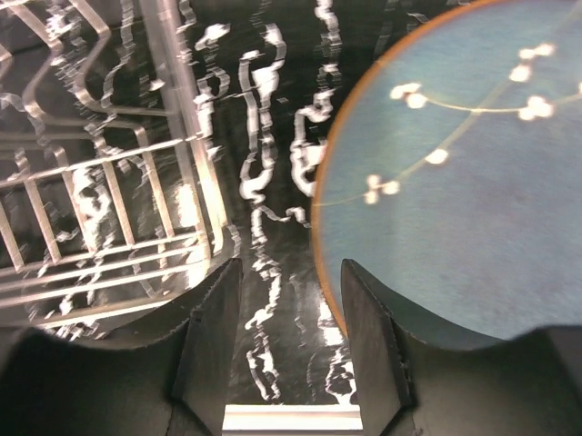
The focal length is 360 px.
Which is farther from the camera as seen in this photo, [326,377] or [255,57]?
[326,377]

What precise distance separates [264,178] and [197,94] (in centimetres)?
7.6

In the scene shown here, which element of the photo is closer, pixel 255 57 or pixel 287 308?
pixel 255 57

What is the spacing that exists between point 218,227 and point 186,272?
4.5 centimetres

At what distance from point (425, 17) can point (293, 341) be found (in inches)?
9.92

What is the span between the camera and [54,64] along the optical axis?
0.259 metres

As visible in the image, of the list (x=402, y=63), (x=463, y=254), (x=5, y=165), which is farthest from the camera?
(x=5, y=165)

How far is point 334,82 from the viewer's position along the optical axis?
248mm

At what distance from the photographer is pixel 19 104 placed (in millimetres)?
266

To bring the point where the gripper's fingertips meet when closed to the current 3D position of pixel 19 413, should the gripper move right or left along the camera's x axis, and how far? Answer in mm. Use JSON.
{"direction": "left", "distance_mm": 25}

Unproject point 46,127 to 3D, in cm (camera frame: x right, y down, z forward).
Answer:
(-18.8, -7.2, 26.7)

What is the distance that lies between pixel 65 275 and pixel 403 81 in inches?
11.26

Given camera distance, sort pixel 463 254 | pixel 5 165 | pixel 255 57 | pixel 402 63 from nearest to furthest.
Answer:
1. pixel 402 63
2. pixel 463 254
3. pixel 255 57
4. pixel 5 165

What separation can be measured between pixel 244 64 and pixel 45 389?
24.9 cm

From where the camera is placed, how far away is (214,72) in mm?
252

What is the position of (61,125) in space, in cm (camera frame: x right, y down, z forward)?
(-17.6, -7.3, 26.6)

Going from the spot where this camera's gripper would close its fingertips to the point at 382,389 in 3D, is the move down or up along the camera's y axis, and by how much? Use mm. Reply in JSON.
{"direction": "down", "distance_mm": 19}

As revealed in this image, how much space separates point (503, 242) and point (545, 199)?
0.105ft

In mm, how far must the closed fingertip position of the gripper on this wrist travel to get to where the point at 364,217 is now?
52

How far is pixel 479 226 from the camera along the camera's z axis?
7.54 inches

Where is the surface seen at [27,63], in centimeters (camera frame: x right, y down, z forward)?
(-19.7, -11.8, 26.1)

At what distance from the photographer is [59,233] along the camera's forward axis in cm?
27.9

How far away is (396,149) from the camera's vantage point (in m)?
0.176

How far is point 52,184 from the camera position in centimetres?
27.3

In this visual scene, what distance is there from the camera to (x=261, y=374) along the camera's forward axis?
285 mm

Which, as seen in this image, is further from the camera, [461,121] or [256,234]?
[256,234]

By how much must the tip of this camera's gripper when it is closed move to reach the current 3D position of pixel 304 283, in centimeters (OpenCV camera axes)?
(0.9, 2.8, 12.2)
